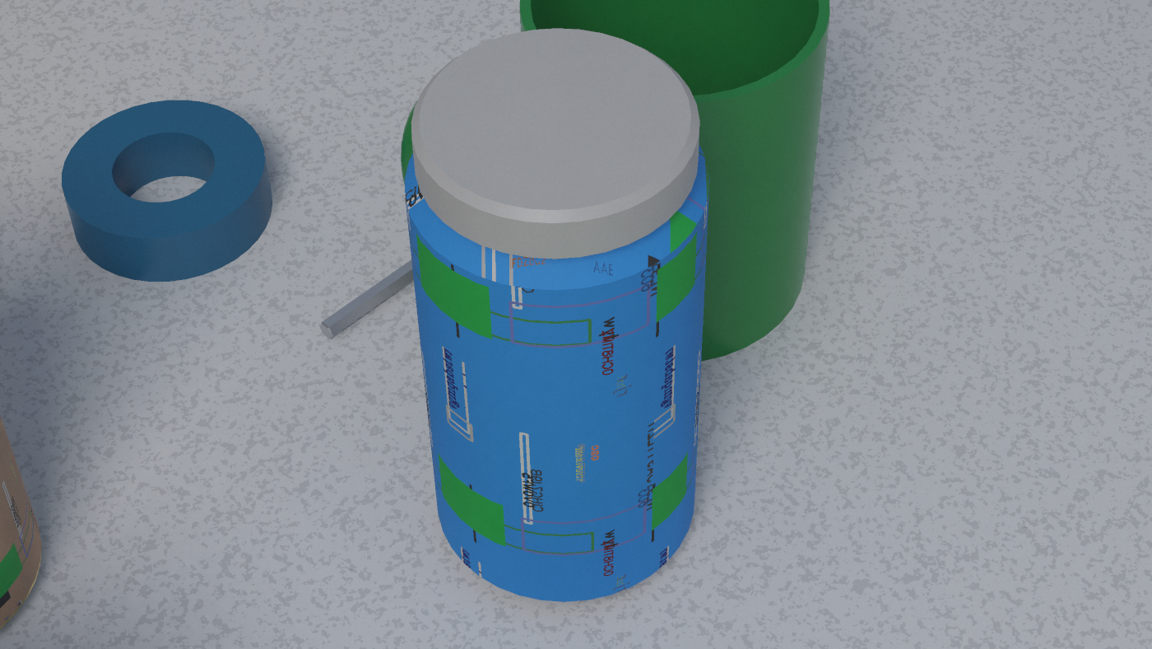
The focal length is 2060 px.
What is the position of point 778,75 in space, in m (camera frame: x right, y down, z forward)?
(0.053, -0.066, 0.541)

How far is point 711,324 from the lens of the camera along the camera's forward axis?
0.599 meters

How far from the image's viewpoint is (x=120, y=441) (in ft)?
1.943

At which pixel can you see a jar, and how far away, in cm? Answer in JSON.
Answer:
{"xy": [560, 307], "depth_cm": 46.1}

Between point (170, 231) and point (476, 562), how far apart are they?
153 millimetres

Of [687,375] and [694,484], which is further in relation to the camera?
[694,484]

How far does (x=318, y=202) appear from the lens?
0.658 m

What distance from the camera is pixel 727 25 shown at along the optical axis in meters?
0.614

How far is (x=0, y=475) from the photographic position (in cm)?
52.2

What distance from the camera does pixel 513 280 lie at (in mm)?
458

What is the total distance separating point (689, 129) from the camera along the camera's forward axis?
462mm

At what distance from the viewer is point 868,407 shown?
0.597m

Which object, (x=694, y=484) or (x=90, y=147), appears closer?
(x=694, y=484)

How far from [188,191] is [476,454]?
0.196 meters

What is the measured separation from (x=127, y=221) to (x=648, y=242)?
0.225 metres

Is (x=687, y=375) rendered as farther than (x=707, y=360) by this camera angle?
No

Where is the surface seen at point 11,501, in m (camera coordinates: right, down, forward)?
(-0.146, 0.046, 0.531)

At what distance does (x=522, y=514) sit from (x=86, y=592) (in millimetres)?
127
